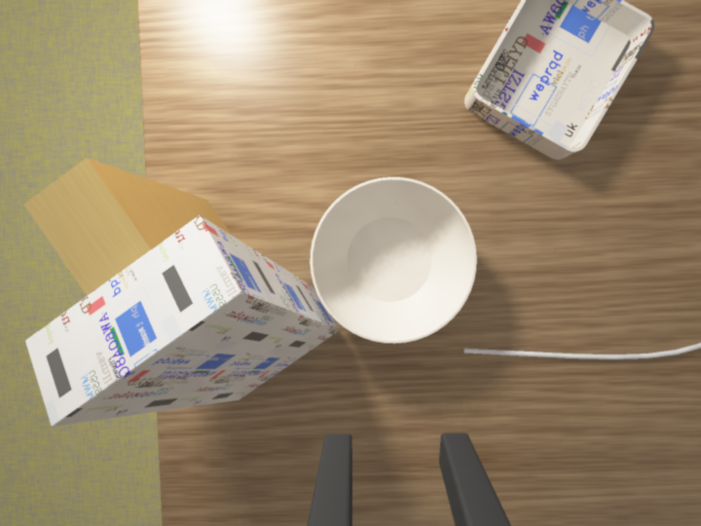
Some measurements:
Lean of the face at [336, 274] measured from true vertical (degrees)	46°
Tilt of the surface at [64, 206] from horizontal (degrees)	0°
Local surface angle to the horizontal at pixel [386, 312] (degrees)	42°
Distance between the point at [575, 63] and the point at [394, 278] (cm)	24.4 cm
